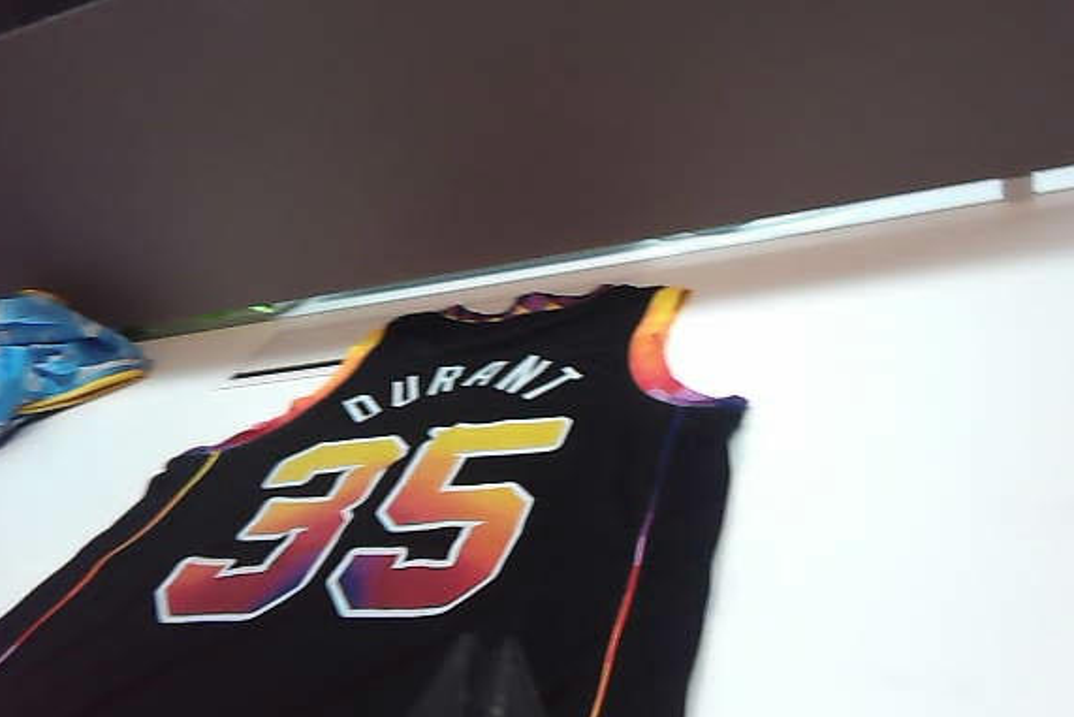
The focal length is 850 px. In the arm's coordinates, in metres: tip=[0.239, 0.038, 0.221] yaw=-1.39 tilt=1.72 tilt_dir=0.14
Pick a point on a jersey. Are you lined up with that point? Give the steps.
Jersey: at (499, 477)
Where the gripper would land if lowered straight down: below the image
Gap right in the image ≈ -0.097 m
Gap up in the image ≈ 0.372 m
Image right, in the arm's axes = (cos(yaw), sin(yaw)) = (cos(-1.39), sin(-1.39)) = (0.180, -0.984)
Image up, in the arm's axes = (-sin(yaw), cos(yaw)) = (0.984, 0.180)
Move = gap right × image right + gap up × image up = -0.097 × (0.180, -0.984) + 0.372 × (0.984, 0.180) = (0.349, 0.162) m
Target = tip + move = (0.239, 0.038) + (0.349, 0.162) = (0.588, 0.200) m
Distance to move = √(0.349² + 0.162²) = 0.385 m
Lined up (within 0.02 m)? 0.385 ≥ 0.02, so no
